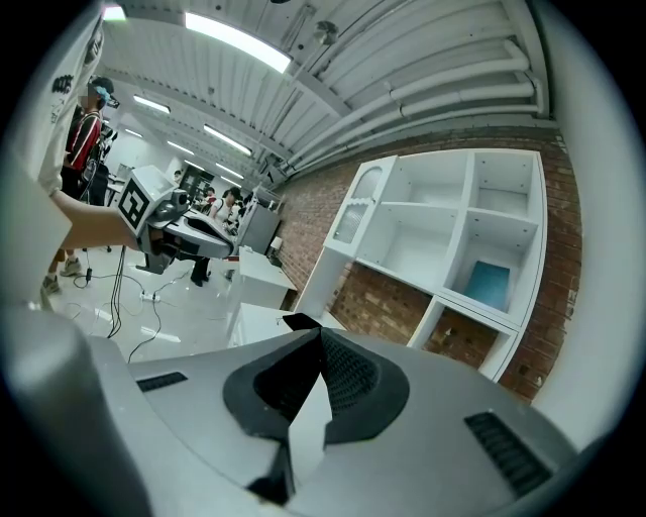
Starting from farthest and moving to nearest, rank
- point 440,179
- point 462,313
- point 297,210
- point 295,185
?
point 295,185 > point 297,210 > point 440,179 > point 462,313

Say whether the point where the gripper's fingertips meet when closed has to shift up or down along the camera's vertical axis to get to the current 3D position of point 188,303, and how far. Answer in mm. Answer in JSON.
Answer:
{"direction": "down", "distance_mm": 483}

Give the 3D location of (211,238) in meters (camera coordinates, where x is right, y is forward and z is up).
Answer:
(-0.175, 0.206, 0.029)

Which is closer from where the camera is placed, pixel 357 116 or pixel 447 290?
pixel 447 290

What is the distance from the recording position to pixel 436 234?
0.701 meters

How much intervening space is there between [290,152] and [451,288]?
3.511 m

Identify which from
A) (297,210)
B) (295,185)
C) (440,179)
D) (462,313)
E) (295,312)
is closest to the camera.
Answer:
(462,313)

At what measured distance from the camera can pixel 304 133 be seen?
2150 millimetres

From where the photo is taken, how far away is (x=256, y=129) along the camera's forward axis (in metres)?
2.387

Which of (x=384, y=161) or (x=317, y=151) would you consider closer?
(x=384, y=161)

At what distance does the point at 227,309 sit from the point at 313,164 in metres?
2.515

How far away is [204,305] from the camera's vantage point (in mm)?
1556

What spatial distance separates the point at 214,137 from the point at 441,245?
5.445 meters

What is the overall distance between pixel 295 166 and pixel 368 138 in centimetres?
174.9

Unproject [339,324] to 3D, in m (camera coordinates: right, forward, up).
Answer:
(0.105, 0.981, -0.454)

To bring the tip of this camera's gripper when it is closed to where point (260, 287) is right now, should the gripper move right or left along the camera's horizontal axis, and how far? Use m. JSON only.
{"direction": "left", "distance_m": 0.598}

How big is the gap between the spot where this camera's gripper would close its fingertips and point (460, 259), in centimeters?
69.7

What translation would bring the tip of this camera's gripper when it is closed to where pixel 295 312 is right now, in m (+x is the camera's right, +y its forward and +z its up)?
(-0.193, 0.911, -0.330)

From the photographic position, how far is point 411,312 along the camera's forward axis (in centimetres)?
73.9

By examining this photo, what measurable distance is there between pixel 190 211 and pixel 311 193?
2.233 metres

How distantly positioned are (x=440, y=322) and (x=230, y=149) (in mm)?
5550

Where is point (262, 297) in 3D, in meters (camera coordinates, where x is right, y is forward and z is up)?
(-0.605, 1.433, -0.397)

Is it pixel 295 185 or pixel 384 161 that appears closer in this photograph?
pixel 384 161

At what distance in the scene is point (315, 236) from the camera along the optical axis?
5.705 ft

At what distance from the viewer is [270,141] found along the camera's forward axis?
2571 mm

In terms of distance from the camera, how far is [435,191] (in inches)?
30.13

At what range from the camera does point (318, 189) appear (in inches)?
83.70
